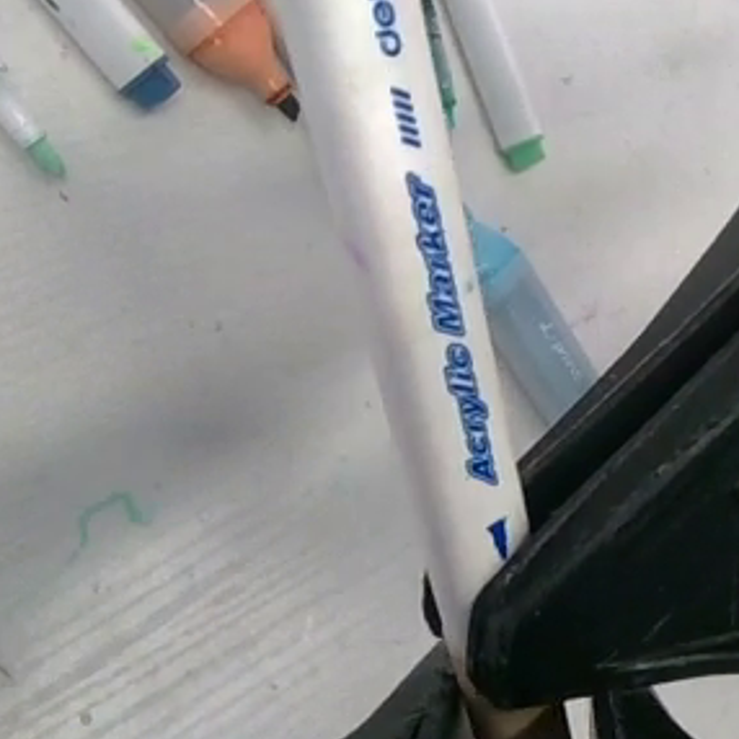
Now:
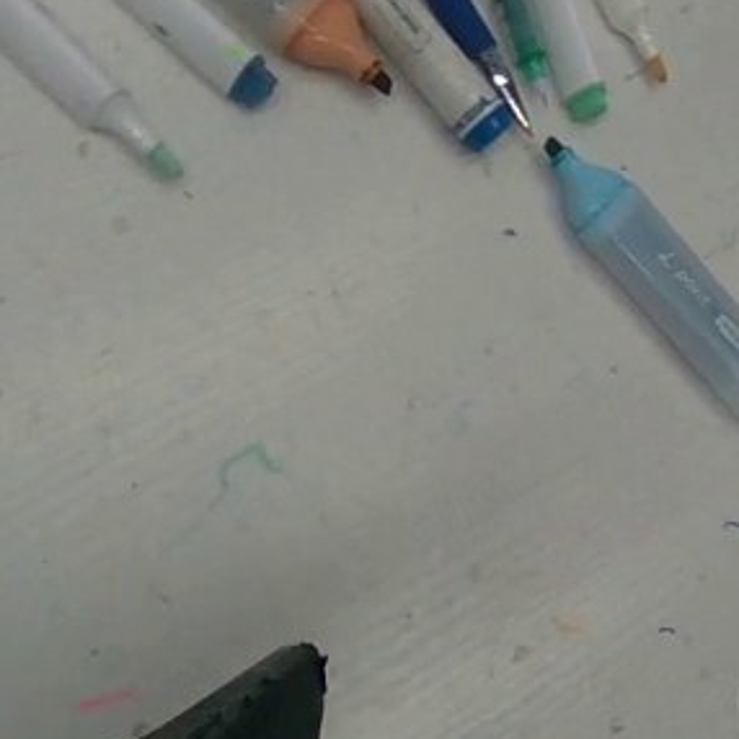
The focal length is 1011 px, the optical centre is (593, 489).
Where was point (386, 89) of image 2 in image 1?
[293, 115]
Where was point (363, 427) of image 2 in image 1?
[238, 479]
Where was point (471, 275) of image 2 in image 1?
[357, 323]
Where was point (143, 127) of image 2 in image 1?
[26, 115]
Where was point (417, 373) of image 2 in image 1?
[297, 423]
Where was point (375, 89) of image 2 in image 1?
[282, 113]
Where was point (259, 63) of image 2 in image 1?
[164, 63]
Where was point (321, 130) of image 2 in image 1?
[217, 146]
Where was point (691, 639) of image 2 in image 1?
hidden
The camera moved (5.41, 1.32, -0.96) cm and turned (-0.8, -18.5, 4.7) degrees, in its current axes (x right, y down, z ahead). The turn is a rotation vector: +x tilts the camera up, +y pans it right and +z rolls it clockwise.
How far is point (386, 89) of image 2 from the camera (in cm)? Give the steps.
Same point in image 1: (293, 115)
Lens distortion: small
Corrected for the turn = (293, 115) rotated by (0.8, 18.5, -4.7) degrees = (598, 128)
Parallax in x = 598 - 386 = 212 px
Pixels from centre = 598 - 593 = 5 px
Depth = (focal length * move right - pixels from centre * move ahead) / parallax = (1011 * 5.41 - 5 * (-0.96)) / 212 = (5469.51 - (-4.8)) / 212 = 5474.31 / 212 = 25.8 cm
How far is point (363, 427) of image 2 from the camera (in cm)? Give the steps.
Same point in image 1: (238, 479)
Lens distortion: small
Corrected for the turn = (238, 479) rotated by (0.8, 18.5, -4.7) degrees = (577, 480)
Parallax in x = 577 - 363 = 214 px
Pixels from centre = 577 - 593 = -16 px
Depth = (focal length * move right - pixels from centre * move ahead) / parallax = (1011 * 5.41 - (-16) * (-0.96)) / 214 = (5469.51 - 15.36) / 214 = 5454.15 / 214 = 25.5 cm
